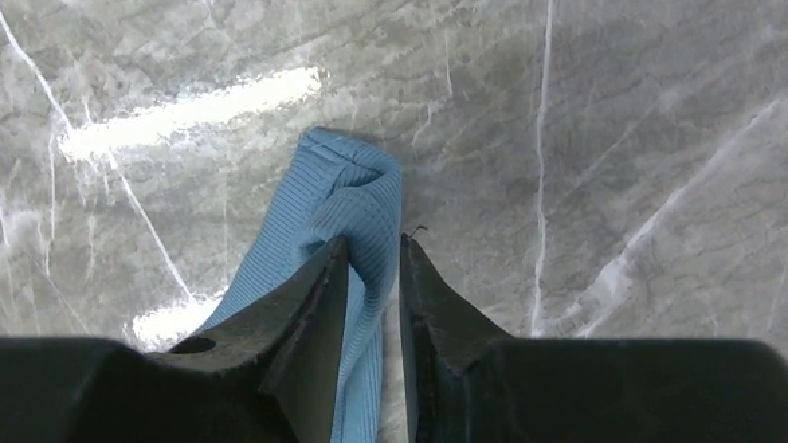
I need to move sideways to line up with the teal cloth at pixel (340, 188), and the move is 11 mm to the left.
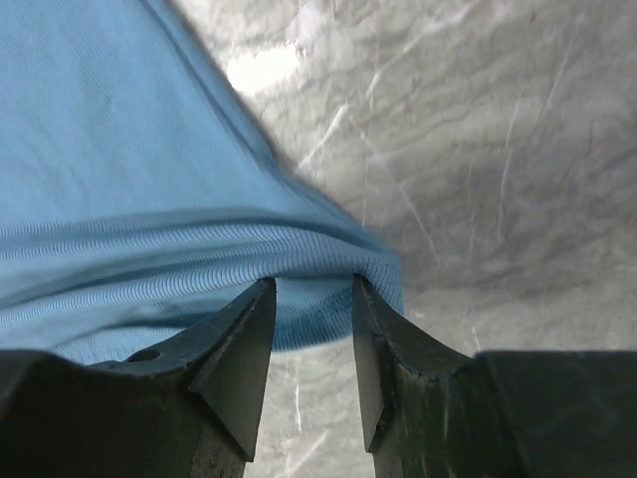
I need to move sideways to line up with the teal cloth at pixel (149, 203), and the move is 68 mm to the left.
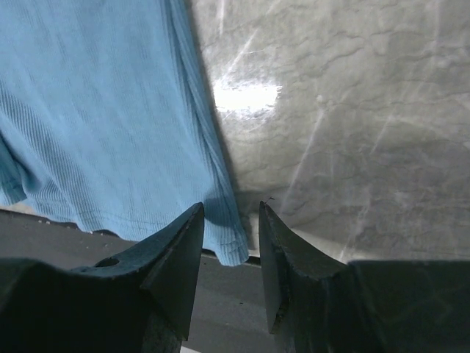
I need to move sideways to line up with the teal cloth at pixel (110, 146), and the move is 73 mm to the left.
